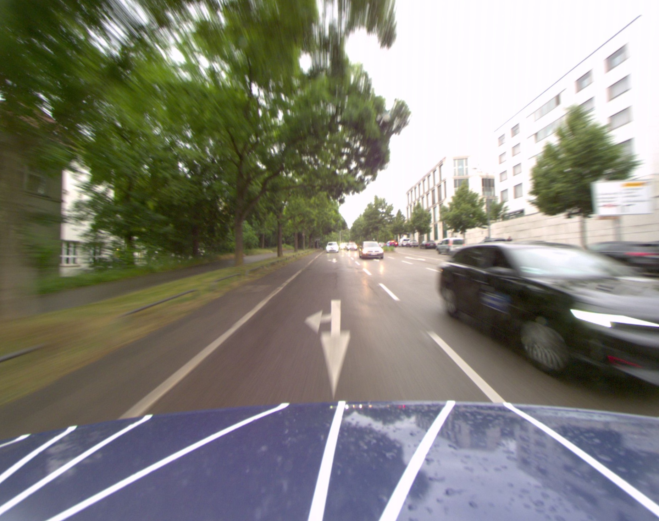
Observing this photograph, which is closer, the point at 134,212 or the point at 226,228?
the point at 134,212

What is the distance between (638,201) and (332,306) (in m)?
20.1

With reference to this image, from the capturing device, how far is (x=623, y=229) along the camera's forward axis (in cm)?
2339

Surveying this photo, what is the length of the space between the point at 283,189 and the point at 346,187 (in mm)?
4006

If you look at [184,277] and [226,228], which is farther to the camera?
[226,228]

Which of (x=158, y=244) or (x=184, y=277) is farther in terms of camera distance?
(x=158, y=244)

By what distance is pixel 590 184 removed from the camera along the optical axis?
18.2m

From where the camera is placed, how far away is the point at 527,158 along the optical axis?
42.6 m

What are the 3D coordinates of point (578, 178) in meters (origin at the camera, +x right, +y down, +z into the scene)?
(14.90, -4.89, 18.37)

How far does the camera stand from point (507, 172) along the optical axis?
48509 mm

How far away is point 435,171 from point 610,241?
159 feet

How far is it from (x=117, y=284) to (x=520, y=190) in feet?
163

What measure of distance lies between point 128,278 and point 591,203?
1024 inches

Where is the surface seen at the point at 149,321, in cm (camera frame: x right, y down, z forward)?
(-349, 116, 655)

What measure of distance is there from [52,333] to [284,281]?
28.4 ft

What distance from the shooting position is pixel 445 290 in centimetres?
622

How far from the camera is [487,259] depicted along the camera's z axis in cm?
603

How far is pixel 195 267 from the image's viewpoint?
2016 cm

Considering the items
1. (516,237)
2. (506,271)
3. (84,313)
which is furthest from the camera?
(516,237)

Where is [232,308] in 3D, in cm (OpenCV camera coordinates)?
(-240, 118, 823)

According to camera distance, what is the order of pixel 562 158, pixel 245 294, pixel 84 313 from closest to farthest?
1. pixel 84 313
2. pixel 245 294
3. pixel 562 158

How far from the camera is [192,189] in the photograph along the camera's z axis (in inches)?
772

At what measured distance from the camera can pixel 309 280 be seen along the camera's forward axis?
44.6ft
